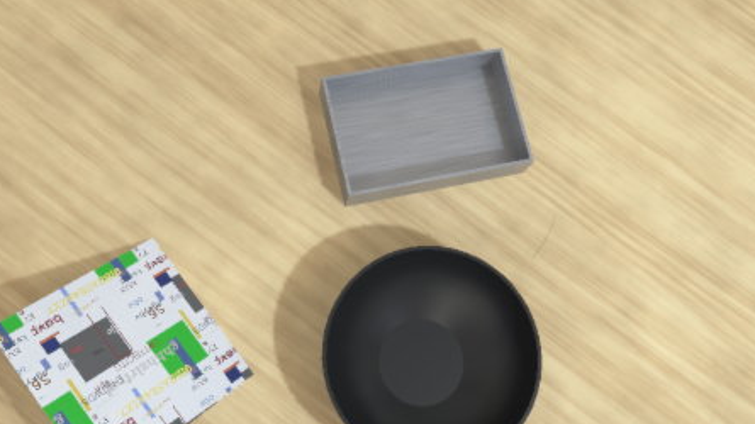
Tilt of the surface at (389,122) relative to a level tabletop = 0 degrees
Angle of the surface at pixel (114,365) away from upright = 66 degrees
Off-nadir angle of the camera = 16 degrees
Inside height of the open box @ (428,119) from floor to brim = 2.6 centimeters
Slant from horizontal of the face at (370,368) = 30 degrees
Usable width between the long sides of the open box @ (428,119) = 8.3 centimeters
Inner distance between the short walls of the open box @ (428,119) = 12.9 centimeters
